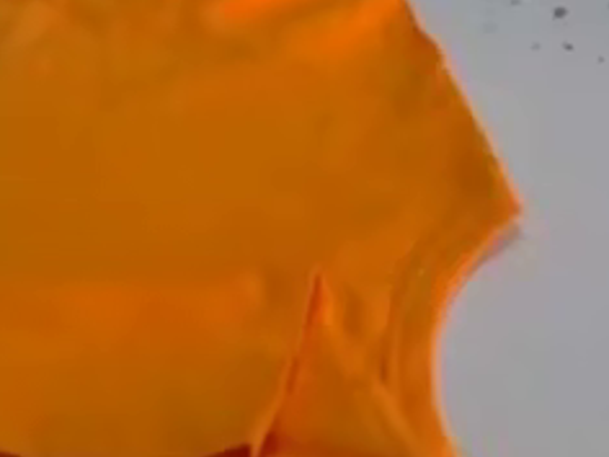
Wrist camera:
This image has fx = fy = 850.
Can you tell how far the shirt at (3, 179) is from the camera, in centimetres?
35.6 cm
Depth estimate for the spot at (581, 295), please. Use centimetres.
33.3 cm
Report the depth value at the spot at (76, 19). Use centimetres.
45.6 cm
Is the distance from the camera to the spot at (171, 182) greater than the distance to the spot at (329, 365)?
yes
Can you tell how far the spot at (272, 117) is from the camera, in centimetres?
40.6 cm
